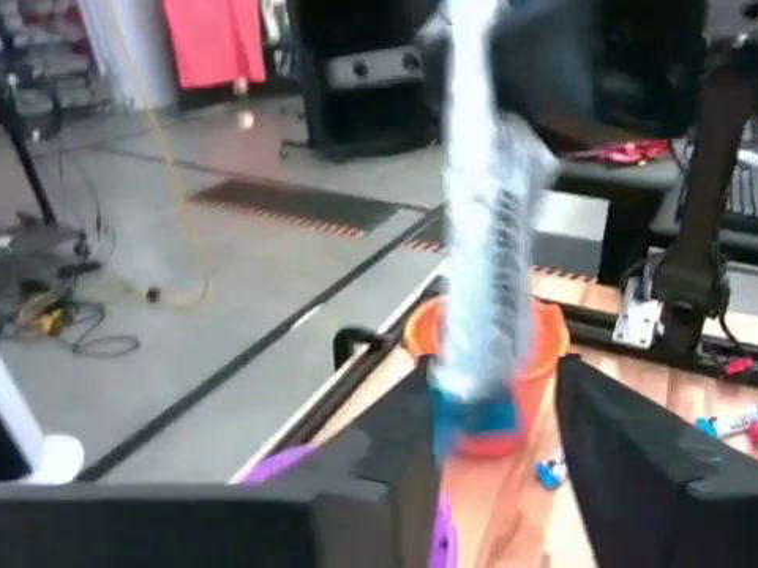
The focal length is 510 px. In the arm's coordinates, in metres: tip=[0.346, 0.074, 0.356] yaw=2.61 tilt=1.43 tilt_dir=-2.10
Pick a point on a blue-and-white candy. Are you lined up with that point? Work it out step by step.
Blue-and-white candy: at (484, 237)
Spot straight below the gripper: (503, 377)
Error right in the image ≈ -0.006 m
Error up in the image ≈ 0.002 m
Image right, in the arm's axes = (cos(yaw), sin(yaw)) = (cos(2.61), sin(2.61)) = (-0.862, 0.507)
Image up, in the arm's axes = (-sin(yaw), cos(yaw)) = (-0.507, -0.862)
Move = error right × image right + error up × image up = -0.006 × (-0.862, 0.507) + 0.002 × (-0.507, -0.862) = (0.004, -0.005) m
Target = tip + move = (0.346, 0.074) + (0.004, -0.005) = (0.350, 0.069) m
Distance to move = √(0.004² + (-0.005)²) = 0.006 m
Lined up (within 0.02 m)? 0.006 < 0.02, so yes
